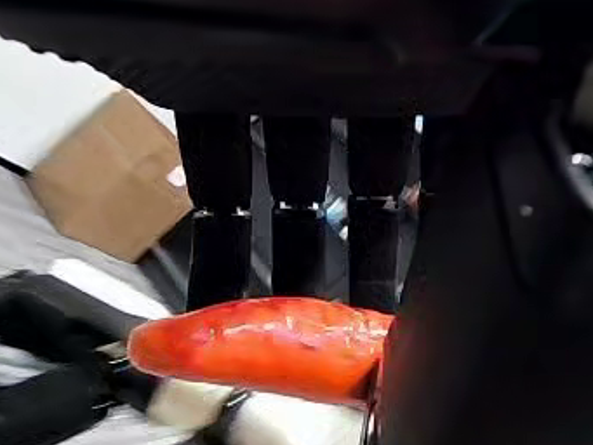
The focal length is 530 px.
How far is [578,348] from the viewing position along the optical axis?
0.177 ft

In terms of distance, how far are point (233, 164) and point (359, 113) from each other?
0.062m

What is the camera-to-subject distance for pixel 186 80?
85 mm

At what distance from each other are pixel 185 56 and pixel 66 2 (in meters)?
0.013

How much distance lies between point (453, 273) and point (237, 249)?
10.4 cm

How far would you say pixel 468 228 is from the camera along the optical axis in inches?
2.38

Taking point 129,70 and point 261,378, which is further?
point 261,378

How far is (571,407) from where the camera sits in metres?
0.058

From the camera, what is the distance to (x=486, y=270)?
2.28 inches

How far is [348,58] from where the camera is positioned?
6.1cm

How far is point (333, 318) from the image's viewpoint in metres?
0.128

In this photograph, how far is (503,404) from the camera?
2.44 inches

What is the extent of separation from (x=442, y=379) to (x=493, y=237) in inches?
0.86

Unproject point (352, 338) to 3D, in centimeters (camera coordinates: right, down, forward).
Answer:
(1.4, 2.8, 12.3)

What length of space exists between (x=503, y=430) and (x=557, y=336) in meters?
0.018

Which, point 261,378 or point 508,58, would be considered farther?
point 261,378

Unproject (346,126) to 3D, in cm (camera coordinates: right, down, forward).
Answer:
(1.4, -2.5, 13.9)

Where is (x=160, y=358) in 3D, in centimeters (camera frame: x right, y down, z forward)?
(-3.0, 3.1, 12.1)

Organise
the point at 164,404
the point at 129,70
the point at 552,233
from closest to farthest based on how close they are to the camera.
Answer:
the point at 552,233
the point at 129,70
the point at 164,404

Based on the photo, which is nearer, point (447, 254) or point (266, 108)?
point (447, 254)

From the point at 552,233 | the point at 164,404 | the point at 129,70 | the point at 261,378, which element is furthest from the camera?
the point at 164,404

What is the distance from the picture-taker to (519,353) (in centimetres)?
5.7

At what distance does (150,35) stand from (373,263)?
0.356 ft
